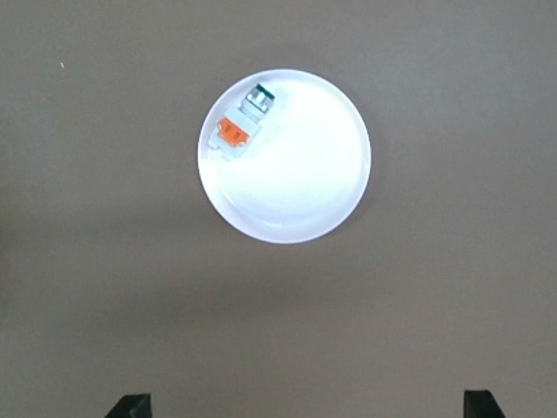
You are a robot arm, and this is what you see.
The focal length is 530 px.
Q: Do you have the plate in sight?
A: yep
